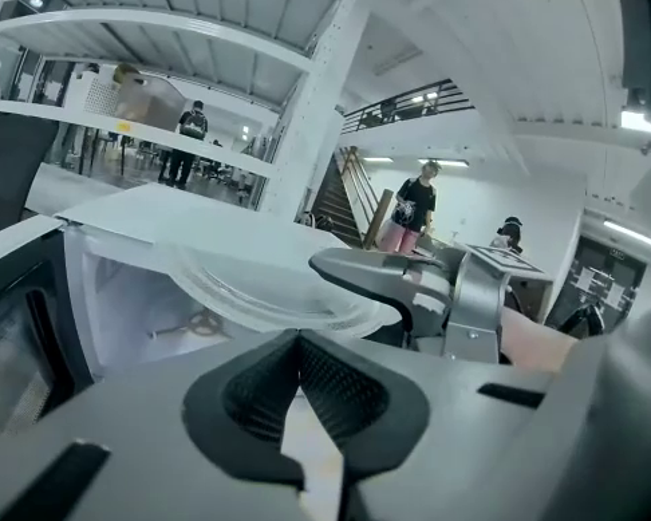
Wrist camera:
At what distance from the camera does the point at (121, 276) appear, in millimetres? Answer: It's 251 mm away.
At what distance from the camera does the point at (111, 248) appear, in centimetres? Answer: 12.0 cm from the camera.
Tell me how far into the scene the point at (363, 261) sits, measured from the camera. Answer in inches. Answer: Around 5.6 in.
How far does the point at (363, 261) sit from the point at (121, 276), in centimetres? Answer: ~39.3 cm
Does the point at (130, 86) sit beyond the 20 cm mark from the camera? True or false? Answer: true
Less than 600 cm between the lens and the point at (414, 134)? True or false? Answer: true
